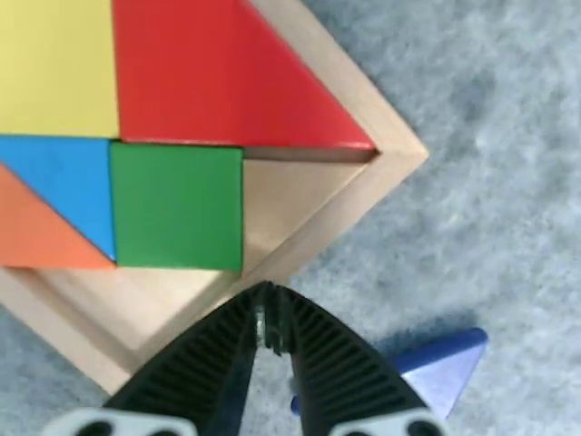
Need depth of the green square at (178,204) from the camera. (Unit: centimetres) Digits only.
11.2
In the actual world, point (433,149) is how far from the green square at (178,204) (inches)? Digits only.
2.9
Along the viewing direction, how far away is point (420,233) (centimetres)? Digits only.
12.6
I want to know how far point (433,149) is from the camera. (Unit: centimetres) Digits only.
12.0
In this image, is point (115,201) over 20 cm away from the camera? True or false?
False
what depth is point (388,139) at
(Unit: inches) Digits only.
4.4
